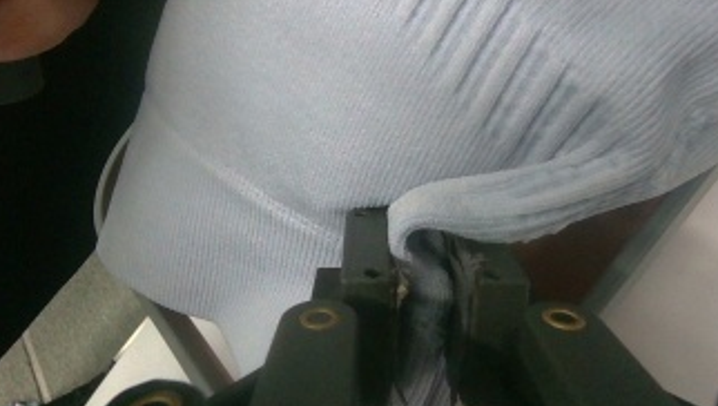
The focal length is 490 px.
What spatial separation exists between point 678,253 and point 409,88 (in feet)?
0.460

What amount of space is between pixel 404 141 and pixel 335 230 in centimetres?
2.9

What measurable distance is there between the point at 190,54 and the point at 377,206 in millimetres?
69

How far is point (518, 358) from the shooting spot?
0.073 m

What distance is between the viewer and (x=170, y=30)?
142 mm

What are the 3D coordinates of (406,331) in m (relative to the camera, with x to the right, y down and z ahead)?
(0.009, 0.024, 0.090)

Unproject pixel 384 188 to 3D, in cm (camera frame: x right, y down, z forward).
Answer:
(0.5, -0.3, 10.1)

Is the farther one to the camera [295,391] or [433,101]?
[433,101]

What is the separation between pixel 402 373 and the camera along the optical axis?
0.295 feet

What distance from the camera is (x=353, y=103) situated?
9.9 centimetres

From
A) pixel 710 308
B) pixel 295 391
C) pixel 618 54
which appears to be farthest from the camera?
pixel 710 308

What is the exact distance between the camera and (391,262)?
0.085 meters

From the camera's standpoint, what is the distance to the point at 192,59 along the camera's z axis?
13.0cm

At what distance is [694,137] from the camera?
0.286 ft

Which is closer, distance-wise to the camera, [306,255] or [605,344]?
[605,344]

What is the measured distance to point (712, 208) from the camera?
0.575 ft

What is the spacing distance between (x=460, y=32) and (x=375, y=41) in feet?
0.054

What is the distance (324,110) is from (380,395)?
0.058m

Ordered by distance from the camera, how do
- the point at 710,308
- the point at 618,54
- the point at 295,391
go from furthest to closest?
the point at 710,308, the point at 618,54, the point at 295,391

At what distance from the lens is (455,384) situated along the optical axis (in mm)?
82

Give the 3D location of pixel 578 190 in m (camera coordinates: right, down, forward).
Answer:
(0.040, -0.002, 0.087)

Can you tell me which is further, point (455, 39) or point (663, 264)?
point (663, 264)

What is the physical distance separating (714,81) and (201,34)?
11.2 cm
